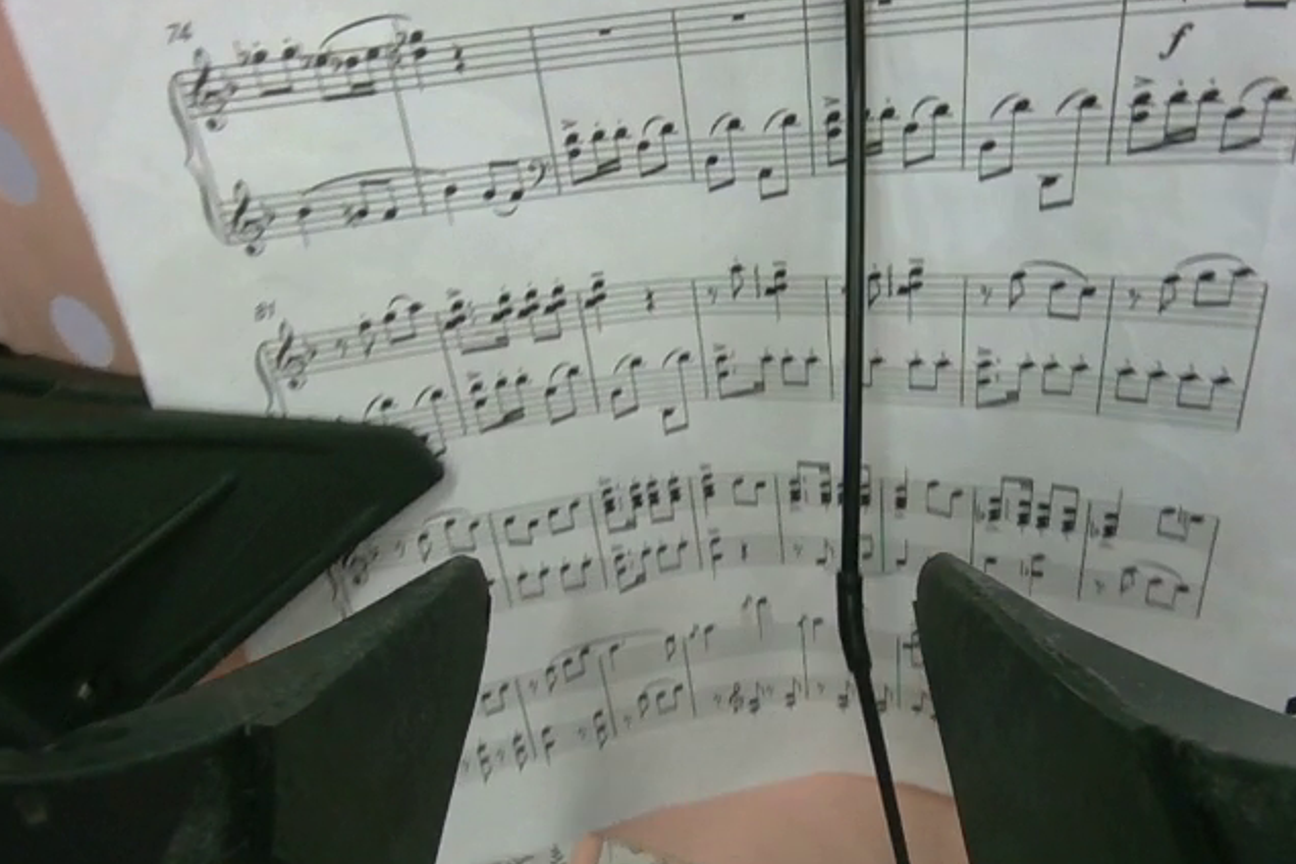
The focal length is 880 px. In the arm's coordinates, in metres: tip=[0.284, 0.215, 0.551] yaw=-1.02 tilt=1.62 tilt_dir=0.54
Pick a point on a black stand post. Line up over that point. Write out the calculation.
Black stand post: at (856, 349)
Spot straight below the gripper: (752, 795)
Offset right in the image ≈ 0.030 m
Offset up in the image ≈ 0.033 m
Image right, in the arm's axes = (cos(yaw), sin(yaw)) = (cos(-1.02), sin(-1.02)) = (0.523, -0.852)
Image up, in the arm's axes = (-sin(yaw), cos(yaw)) = (0.852, 0.523)
Move = offset right × image right + offset up × image up = 0.030 × (0.523, -0.852) + 0.033 × (0.852, 0.523) = (0.044, -0.008) m
Target = tip + move = (0.284, 0.215) + (0.044, -0.008) = (0.328, 0.207) m
Distance to move = √(0.044² + (-0.008)²) = 0.045 m
Already lined up (within 0.02 m)? 0.045 ≥ 0.02, so no
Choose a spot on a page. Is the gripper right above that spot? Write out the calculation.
Page: at (459, 180)
Spot straight below the gripper: (752, 795)
Offset right in the image ≈ -0.038 m
Offset up in the image ≈ 0.056 m
Image right, in the arm's axes = (cos(yaw), sin(yaw)) = (cos(-1.02), sin(-1.02)) = (0.523, -0.852)
Image up, in the arm's axes = (-sin(yaw), cos(yaw)) = (0.852, 0.523)
Move = offset right × image right + offset up × image up = -0.038 × (0.523, -0.852) + 0.056 × (0.852, 0.523) = (0.028, 0.062) m
Target = tip + move = (0.284, 0.215) + (0.028, 0.062) = (0.312, 0.277) m
Distance to move = √(0.028² + 0.062²) = 0.068 m
Lined up (within 0.02 m)? 0.068 ≥ 0.02, so no
